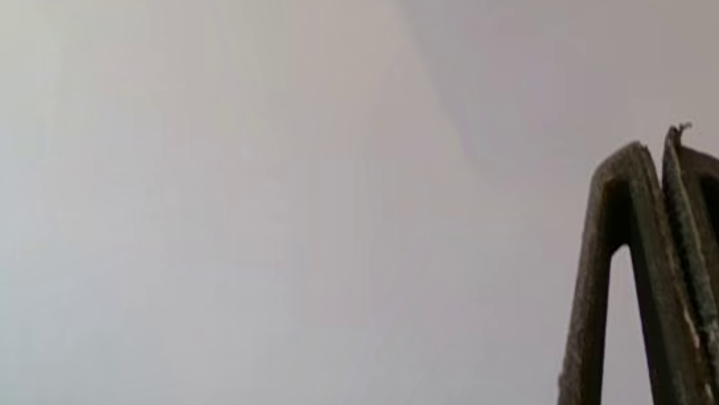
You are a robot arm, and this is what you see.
Q1. Could you work out the distance between pixel (416, 179) and pixel (497, 68)? Report lengths in cm. Leave out the unit.
A1. 11.1

Q2. Could you work out the distance between pixel (298, 147) and pixel (143, 253)? Report lengths in cm. Leave out the unit.
A2. 17.9

Q3. Could you work out the distance between pixel (629, 354) and pixel (69, 95)? Report lengths in cm. Leave out the unit.
A3. 47.5

Q4. Say whether pixel (629, 354) is located less than 30 centimetres from the camera that shot this. (Y/N)
A4. N

